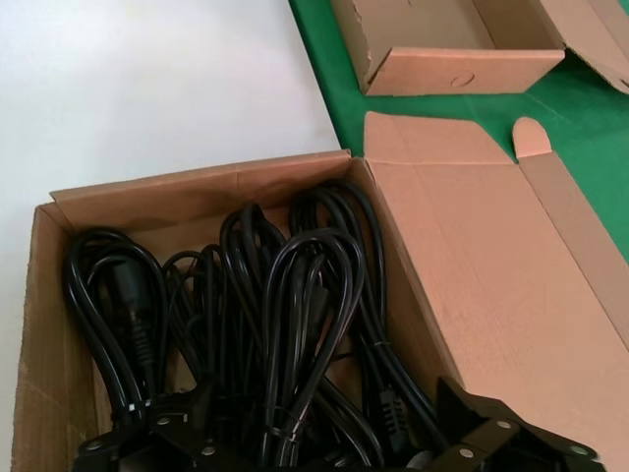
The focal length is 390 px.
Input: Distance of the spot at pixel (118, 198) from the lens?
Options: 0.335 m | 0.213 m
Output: 0.213 m
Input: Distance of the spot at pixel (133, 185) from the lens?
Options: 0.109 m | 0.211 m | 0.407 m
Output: 0.211 m
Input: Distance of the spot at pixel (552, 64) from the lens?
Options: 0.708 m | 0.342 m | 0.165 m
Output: 0.342 m
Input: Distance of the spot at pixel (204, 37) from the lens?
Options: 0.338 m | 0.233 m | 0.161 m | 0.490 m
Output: 0.338 m
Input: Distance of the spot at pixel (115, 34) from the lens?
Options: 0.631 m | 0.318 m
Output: 0.318 m
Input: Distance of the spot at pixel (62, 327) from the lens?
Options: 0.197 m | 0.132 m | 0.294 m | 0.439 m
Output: 0.197 m
